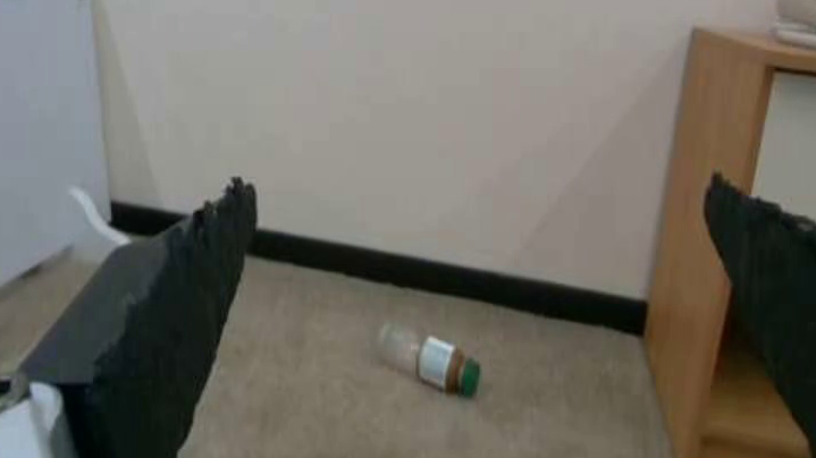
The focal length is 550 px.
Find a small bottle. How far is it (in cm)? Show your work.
Location: (439, 364)
Endpoints: (379, 336), (478, 381)
Size in the image = √((478 - 379)² + (381 - 336)²) = 109 px
Real size ≈ 18.1 cm
Distance = focal length × real size / size in the image = 550 × 18.1 / 109 = 91.3 cm
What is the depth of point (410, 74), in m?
0.992
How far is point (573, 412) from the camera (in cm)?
84.6
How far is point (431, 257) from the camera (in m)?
1.082
